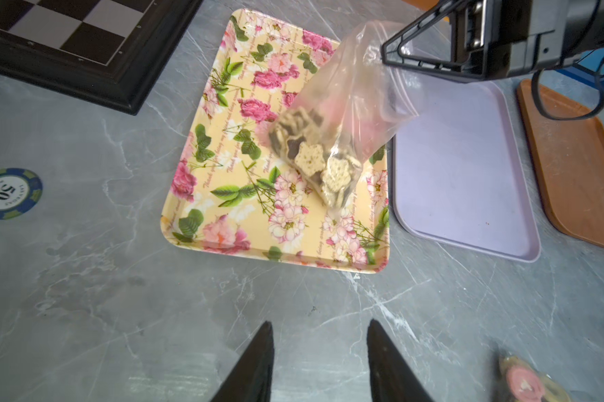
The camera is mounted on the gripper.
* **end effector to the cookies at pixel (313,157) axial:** 15.9 centimetres
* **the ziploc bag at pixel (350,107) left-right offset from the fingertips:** 2.6 centimetres right
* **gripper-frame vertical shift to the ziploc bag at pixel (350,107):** 6.5 centimetres up
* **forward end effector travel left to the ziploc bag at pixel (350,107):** 16.4 centimetres
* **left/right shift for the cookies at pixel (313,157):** 0.9 centimetres left
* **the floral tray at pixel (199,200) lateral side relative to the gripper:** left
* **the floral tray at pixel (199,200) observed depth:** 21.5 centimetres
